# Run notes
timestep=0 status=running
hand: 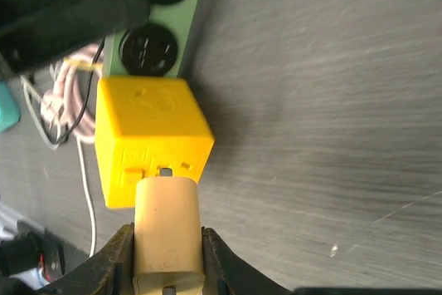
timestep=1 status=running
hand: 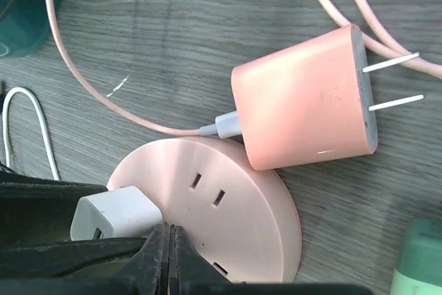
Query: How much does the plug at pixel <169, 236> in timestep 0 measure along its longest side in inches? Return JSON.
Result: {"estimate_in": 1.7}
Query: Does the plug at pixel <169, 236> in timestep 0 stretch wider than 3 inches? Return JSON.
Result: {"estimate": false}
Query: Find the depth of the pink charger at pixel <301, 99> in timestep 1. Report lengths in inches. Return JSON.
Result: {"estimate_in": 4.3}
